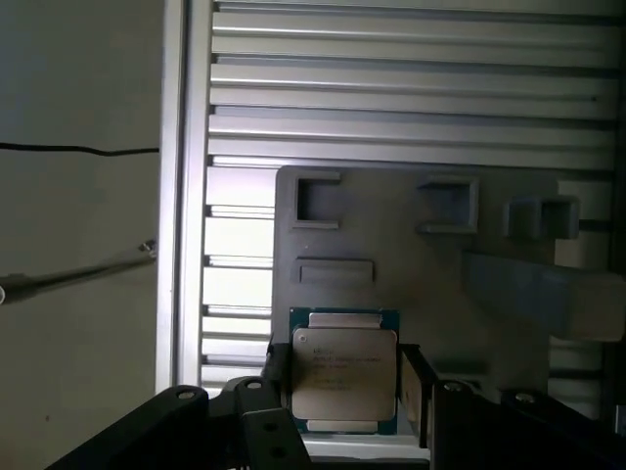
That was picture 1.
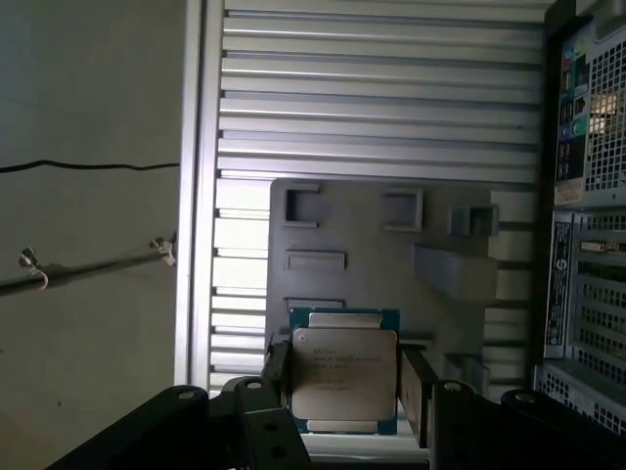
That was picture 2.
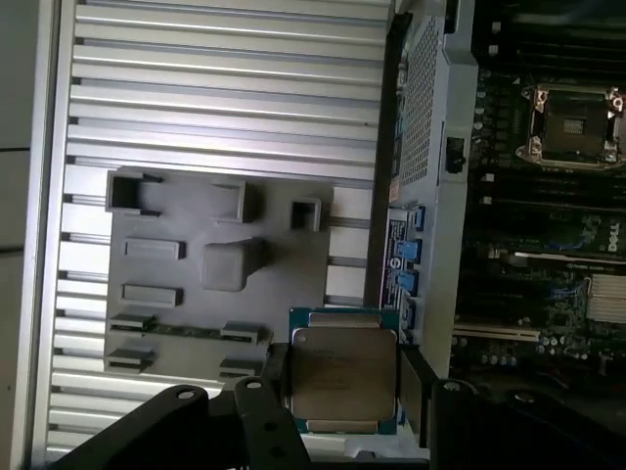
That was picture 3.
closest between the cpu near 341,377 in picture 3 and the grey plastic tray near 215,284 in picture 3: The cpu.
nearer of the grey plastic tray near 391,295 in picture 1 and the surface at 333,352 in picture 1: The surface at 333,352 in picture 1.
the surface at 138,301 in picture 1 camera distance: 1.14m.
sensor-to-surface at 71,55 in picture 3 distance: 0.39m.
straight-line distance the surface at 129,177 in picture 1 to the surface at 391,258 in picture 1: 1.05m.
